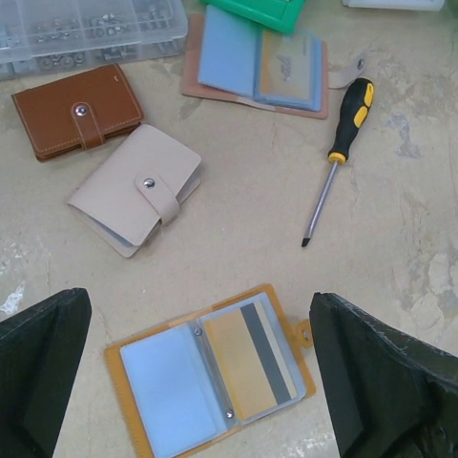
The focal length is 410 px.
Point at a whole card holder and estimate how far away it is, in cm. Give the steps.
Position in the image: (210, 371)
Endpoints: (193, 313), (239, 429)
Size in pixels = √((239 - 193)² + (429 - 313)²) = 125 px
Actual size ≈ 10.3 cm
Distance from the camera = focal length · actual size / size in pixels = 410 · 10.3 / 125 = 33.8 cm
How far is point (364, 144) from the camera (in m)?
0.45
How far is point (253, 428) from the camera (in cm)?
34.6
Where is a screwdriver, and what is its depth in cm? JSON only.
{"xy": [356, 104], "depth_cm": 42.4}
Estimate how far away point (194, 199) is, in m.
0.40
